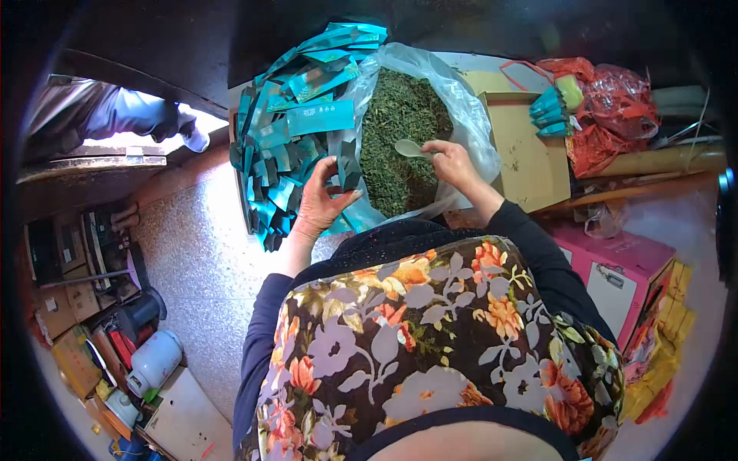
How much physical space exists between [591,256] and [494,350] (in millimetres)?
959

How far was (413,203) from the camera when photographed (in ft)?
1.792

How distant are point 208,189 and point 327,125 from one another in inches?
43.32

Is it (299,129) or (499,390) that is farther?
(299,129)

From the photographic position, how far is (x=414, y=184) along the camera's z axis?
0.530 m

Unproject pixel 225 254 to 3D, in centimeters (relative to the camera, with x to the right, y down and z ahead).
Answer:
(-86.5, 15.4, 115.5)

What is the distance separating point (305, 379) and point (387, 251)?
0.131 meters

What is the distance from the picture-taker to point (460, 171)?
1.190ft

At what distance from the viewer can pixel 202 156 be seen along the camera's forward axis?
101.6cm

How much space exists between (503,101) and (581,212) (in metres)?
0.749

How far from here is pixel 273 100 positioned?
396 millimetres

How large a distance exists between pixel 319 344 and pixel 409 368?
0.070m

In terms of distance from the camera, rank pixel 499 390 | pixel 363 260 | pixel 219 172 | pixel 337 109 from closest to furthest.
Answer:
pixel 499 390 → pixel 363 260 → pixel 337 109 → pixel 219 172

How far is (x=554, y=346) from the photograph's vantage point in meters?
0.116

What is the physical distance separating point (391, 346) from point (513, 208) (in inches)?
11.67

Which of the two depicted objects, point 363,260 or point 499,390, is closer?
point 499,390

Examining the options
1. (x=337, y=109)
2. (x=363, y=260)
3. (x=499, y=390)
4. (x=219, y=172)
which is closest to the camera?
(x=499, y=390)

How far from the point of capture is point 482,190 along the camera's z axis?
34.8 centimetres

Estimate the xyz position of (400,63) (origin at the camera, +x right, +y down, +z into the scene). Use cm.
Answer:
(5.1, -33.0, 38.8)

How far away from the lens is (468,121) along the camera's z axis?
38.1 centimetres

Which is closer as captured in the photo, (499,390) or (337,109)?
(499,390)

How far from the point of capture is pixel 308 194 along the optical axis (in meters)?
0.348

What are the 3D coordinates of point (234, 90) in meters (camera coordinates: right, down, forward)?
(-0.400, -0.389, 0.495)
